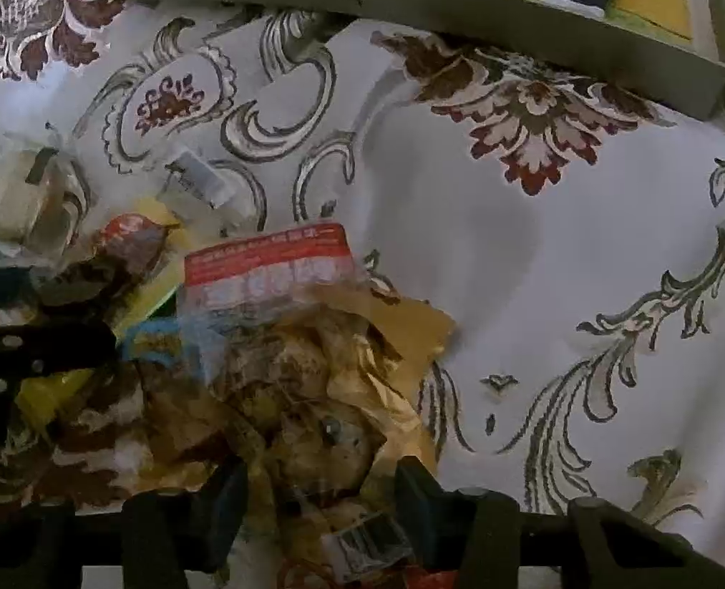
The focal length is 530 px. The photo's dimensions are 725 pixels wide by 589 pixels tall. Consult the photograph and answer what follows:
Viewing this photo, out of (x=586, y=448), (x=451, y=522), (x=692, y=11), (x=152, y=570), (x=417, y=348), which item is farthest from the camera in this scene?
(x=692, y=11)

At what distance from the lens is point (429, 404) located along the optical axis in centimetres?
19.3

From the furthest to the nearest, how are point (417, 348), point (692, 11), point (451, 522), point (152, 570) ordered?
point (692, 11)
point (417, 348)
point (451, 522)
point (152, 570)

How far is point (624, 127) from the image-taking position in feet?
0.658

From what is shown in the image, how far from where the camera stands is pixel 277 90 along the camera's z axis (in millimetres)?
234

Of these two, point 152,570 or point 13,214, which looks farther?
point 13,214

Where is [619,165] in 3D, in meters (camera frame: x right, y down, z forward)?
(0.104, -0.054, 0.196)

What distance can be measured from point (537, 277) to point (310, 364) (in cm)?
10.2

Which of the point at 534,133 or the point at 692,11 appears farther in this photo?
the point at 692,11

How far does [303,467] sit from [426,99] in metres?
0.167

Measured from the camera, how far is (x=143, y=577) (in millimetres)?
60

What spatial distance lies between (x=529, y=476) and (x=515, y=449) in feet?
0.037

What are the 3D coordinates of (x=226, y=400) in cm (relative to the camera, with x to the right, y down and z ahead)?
(-3.9, 3.0, 14.7)

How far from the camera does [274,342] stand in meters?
0.151

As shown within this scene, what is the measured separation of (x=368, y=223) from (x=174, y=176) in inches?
3.54

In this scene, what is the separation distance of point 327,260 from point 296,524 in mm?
84

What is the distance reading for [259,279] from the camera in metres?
0.169

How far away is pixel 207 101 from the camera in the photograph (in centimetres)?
26.1

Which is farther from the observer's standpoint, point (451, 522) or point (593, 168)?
point (593, 168)

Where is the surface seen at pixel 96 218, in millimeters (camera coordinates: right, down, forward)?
(-126, -39, 233)

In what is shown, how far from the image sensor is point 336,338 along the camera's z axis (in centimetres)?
15.5

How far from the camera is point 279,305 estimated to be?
161mm

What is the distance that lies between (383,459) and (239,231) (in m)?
0.127
